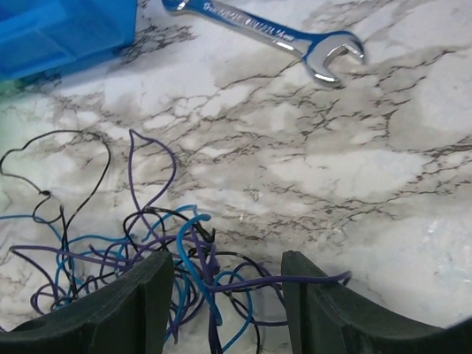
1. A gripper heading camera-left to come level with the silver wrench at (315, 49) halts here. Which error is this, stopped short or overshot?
overshot
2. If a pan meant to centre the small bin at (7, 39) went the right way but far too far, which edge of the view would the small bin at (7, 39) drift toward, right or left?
right
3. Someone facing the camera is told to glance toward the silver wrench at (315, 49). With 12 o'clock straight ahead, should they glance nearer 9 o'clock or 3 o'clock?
9 o'clock
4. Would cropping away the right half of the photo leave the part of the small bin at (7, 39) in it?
yes
